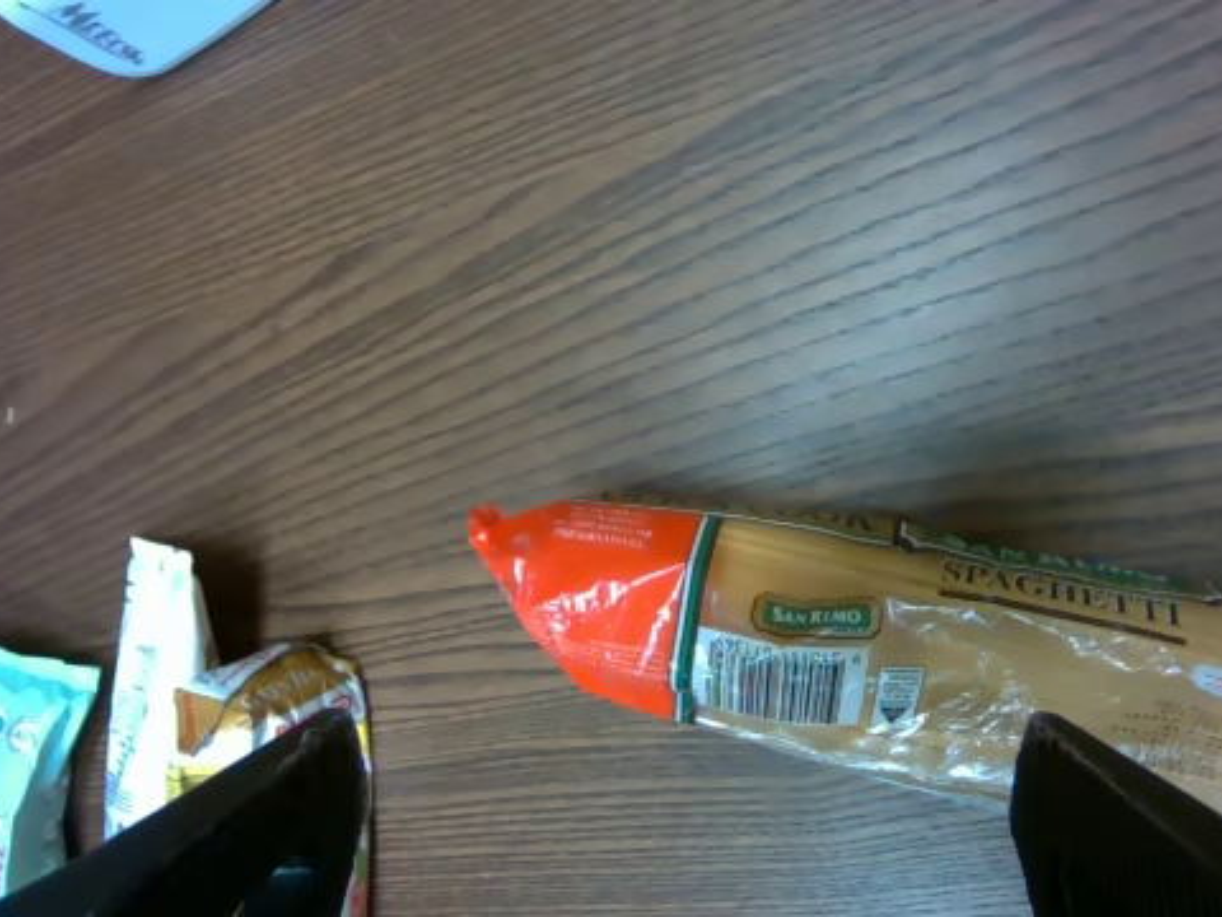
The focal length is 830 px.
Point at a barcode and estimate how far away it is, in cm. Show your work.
Location: (790, 686)
Edges: (696, 672), (861, 689)
Size in pixels = sqrt((861 - 696)**2 + (689 - 672)**2) = 166 px
Physical size ~ 4.2 cm
Depth = focal length * physical size / size in pixels = 830 * 4.2 / 166 = 21.0 cm
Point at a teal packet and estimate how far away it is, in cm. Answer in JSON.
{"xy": [6, 701], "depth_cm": 33.5}
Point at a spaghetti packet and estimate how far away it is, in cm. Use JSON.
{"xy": [854, 638], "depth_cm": 20.4}
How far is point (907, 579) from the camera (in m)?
0.204
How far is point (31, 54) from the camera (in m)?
0.341
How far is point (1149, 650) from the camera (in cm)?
18.6
